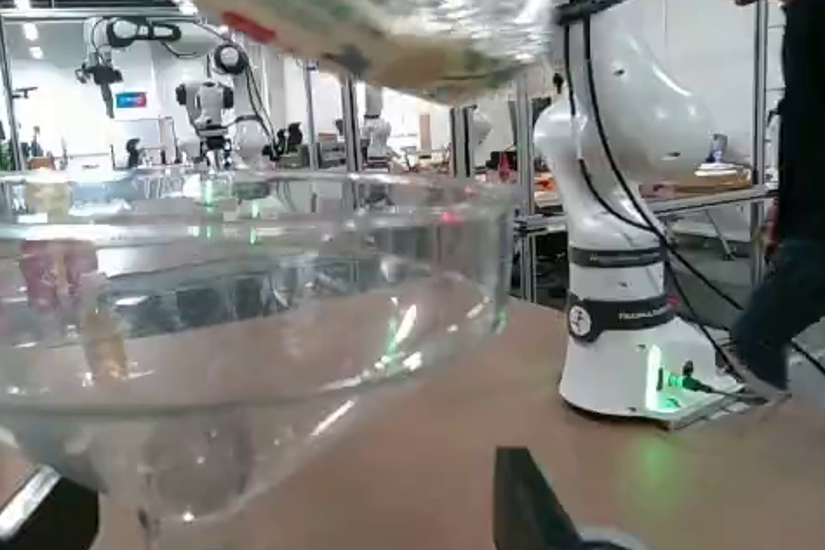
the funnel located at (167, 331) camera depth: 9.5cm
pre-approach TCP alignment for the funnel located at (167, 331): left 1.4cm and up 4.5cm
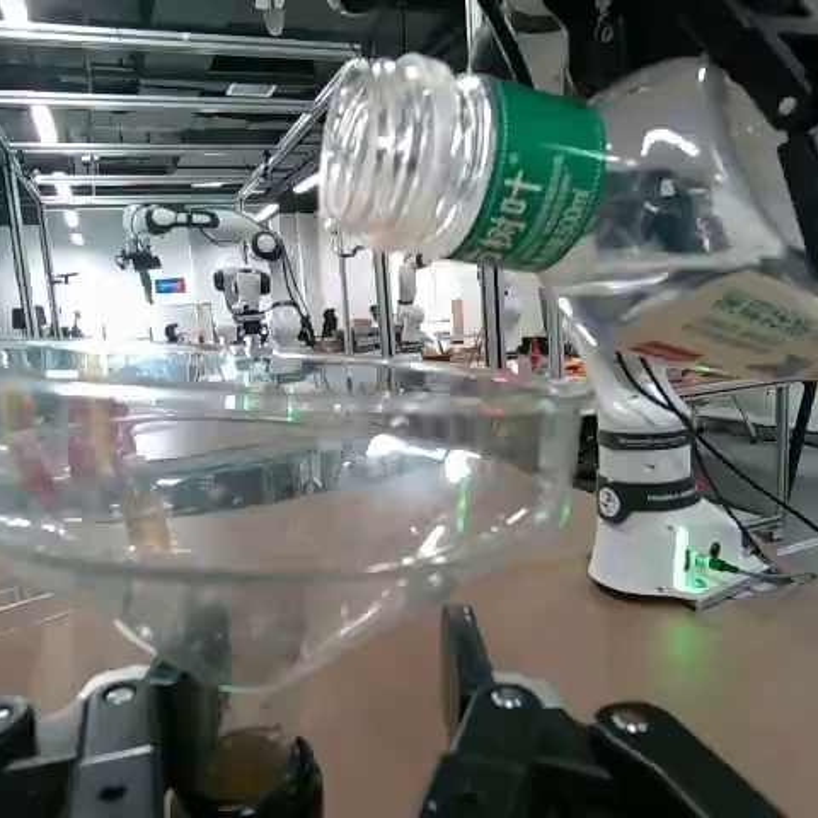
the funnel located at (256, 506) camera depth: 9.7cm
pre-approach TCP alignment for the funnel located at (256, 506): left 0.8cm and up 4.5cm
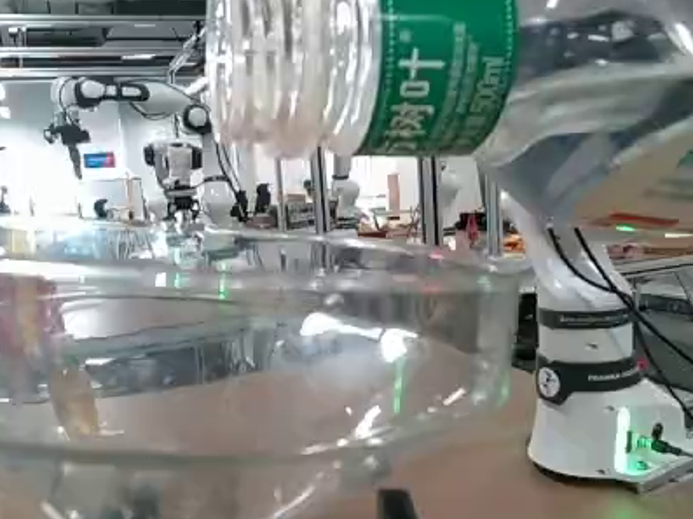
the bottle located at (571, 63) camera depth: 20.5cm
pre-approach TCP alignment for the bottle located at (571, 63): right 8.8cm and up 11.4cm
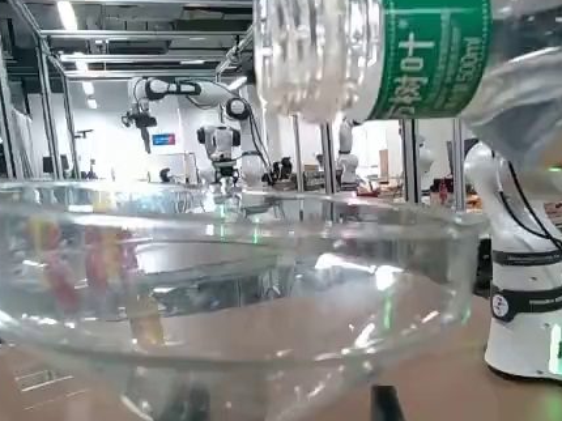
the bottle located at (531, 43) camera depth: 20.4cm
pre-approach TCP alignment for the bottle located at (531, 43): right 9.4cm and up 12.3cm
